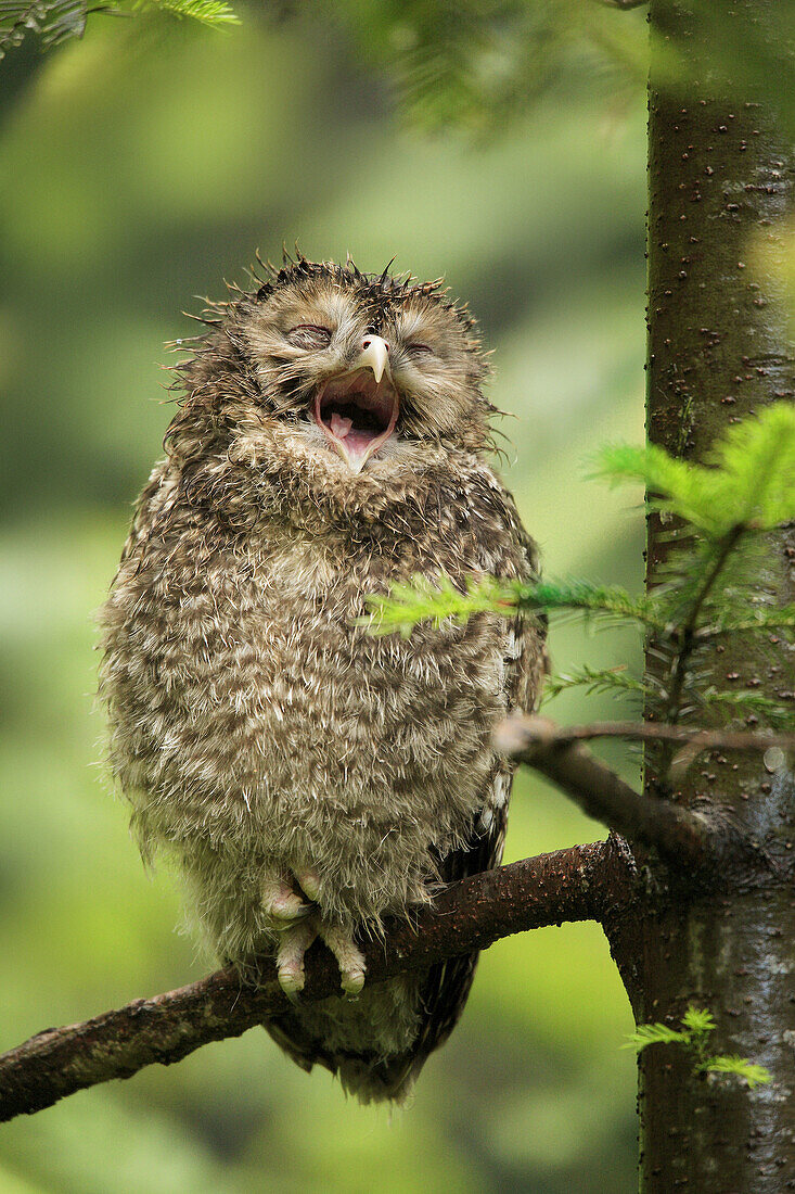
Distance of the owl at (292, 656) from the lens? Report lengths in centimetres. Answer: The camera is 73.6 centimetres from the owl at (292, 656).
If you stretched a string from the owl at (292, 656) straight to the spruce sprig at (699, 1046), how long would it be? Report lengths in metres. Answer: About 0.246 metres apart.
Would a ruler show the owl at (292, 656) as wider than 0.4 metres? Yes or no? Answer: No
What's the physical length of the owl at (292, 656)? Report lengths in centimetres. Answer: Roughly 35.2 centimetres at its longest.
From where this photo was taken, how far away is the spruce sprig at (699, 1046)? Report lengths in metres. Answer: About 0.573 metres.
